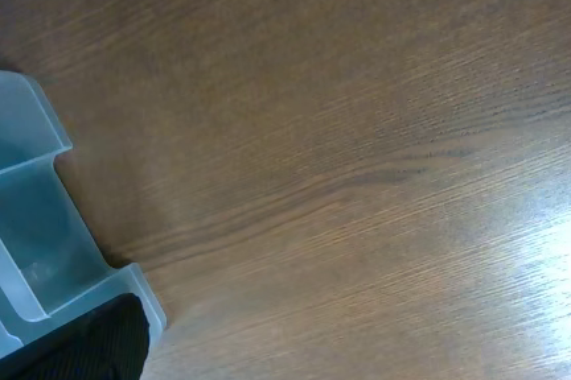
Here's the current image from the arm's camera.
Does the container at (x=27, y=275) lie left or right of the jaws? left
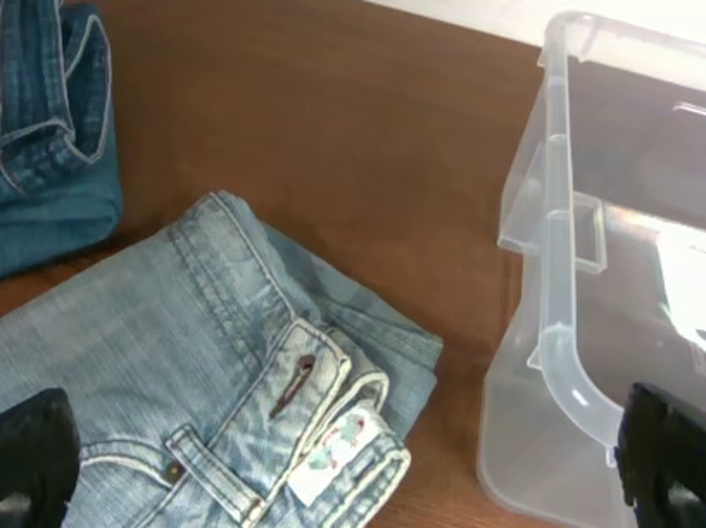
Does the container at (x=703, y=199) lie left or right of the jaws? right
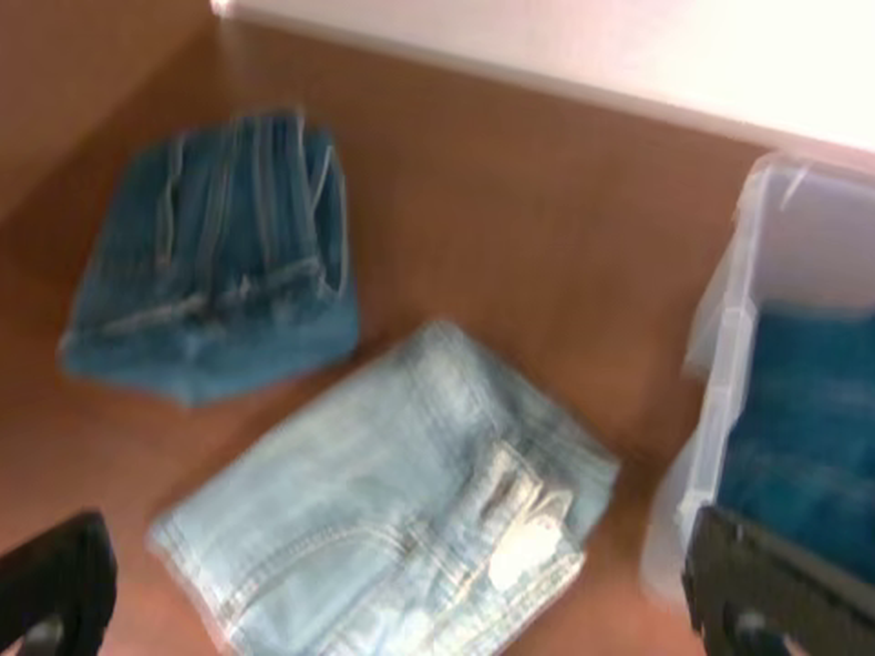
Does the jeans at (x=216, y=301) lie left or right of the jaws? left
